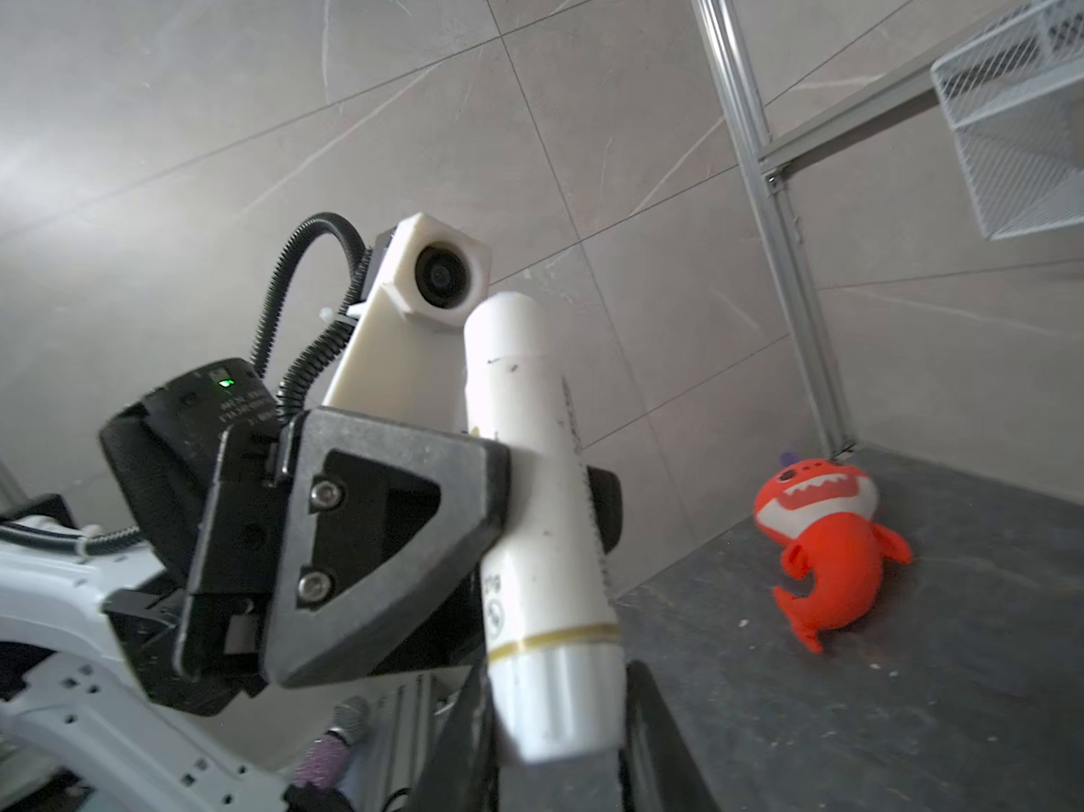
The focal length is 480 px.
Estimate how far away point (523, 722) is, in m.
0.077
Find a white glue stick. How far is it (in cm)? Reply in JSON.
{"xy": [554, 644], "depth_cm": 8.0}
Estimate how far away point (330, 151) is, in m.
0.585
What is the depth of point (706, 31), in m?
0.660
